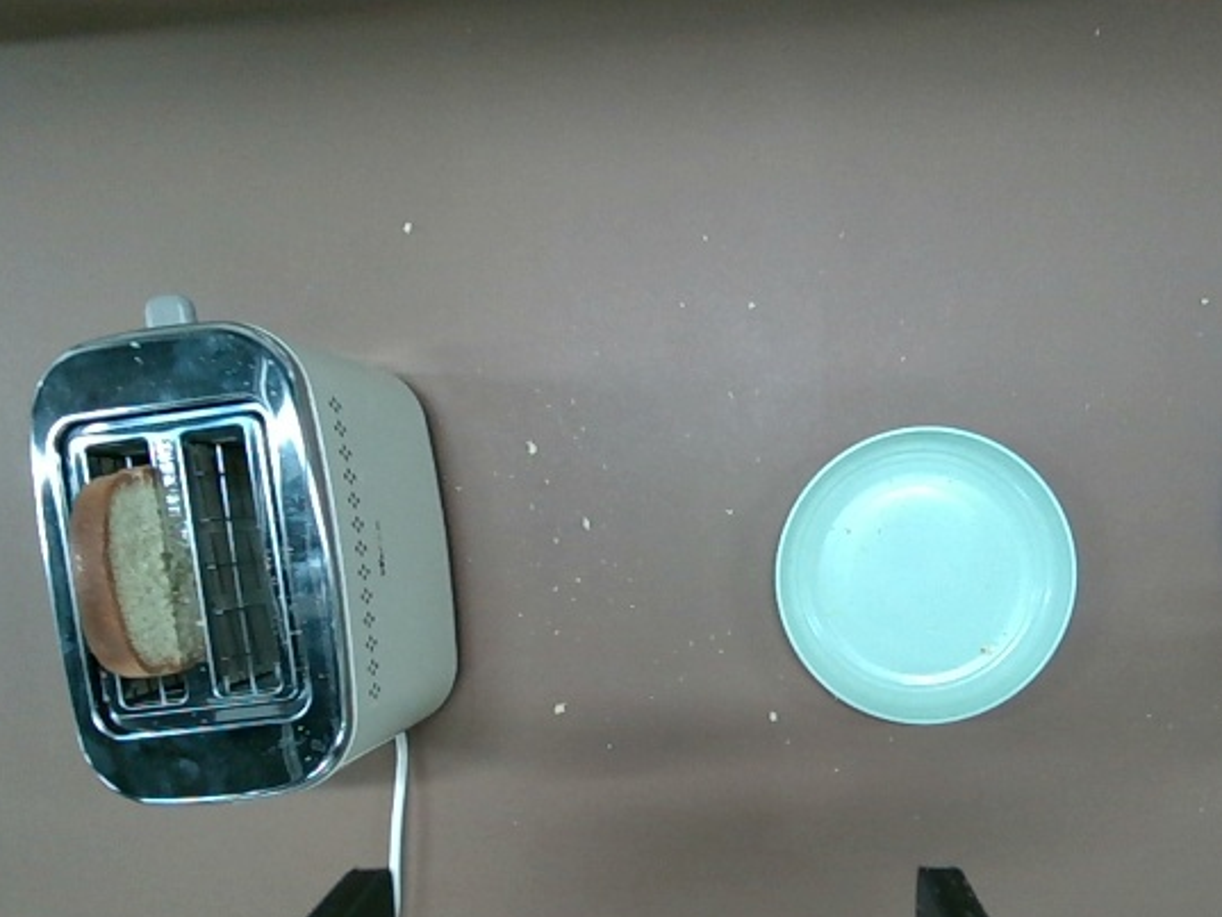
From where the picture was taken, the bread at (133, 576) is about 42.2 centimetres away.
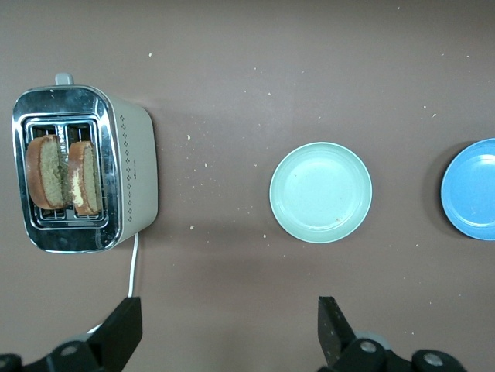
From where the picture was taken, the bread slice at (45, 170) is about 40.3 centimetres away.
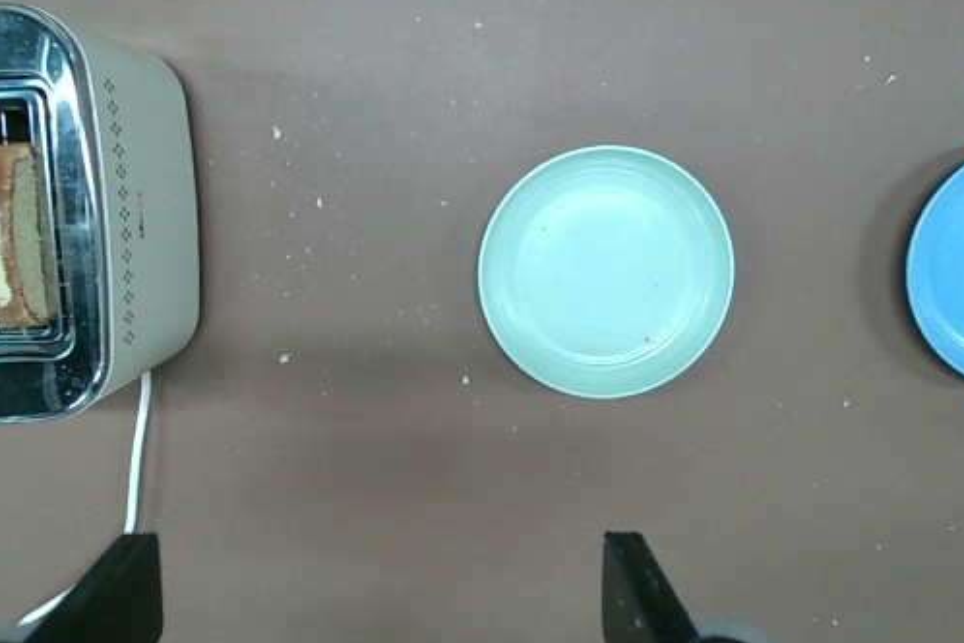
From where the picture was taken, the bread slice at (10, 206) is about 39.6 centimetres away.
